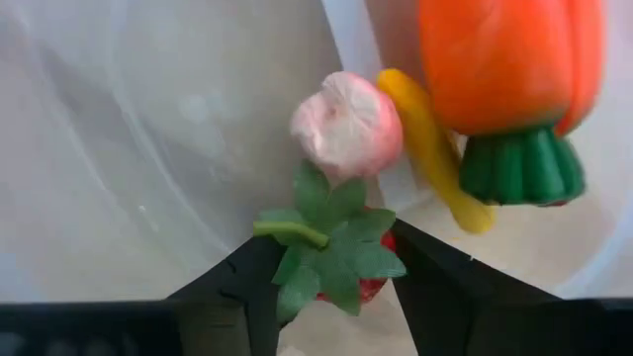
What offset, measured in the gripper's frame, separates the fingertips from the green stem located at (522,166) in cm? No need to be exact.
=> Shift 4 centimeters right, 3 centimeters up and 2 centimeters back.
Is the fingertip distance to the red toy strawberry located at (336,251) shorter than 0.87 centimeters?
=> no
